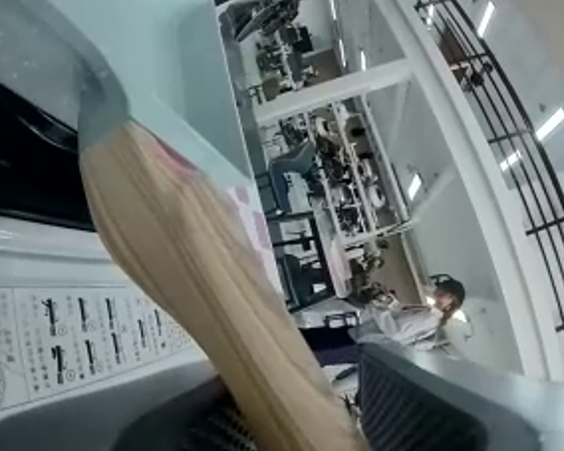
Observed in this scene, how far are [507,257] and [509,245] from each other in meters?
0.144

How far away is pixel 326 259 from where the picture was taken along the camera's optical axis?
171.8cm

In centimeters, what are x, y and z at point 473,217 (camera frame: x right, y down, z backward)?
(232.4, -7.5, -319.8)

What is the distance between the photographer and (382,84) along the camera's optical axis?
375.0 centimetres

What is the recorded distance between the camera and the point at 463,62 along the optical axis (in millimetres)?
3723

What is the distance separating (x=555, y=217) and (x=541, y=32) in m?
3.453

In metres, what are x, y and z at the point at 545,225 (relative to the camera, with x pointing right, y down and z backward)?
(3.242, 0.046, -2.885)

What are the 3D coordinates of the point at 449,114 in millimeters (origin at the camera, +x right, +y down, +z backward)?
(2144, -1441, -3331)

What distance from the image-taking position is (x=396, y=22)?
374.8cm

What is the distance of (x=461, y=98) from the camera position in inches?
127.36

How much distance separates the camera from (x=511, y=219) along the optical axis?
284.4cm

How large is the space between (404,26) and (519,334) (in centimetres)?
451.3

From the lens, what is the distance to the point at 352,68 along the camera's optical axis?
18.059 ft

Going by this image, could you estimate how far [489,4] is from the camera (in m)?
4.610

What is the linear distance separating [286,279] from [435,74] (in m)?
3.487

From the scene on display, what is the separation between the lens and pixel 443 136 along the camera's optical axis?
332.7 centimetres

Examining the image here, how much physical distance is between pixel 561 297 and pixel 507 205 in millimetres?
1452
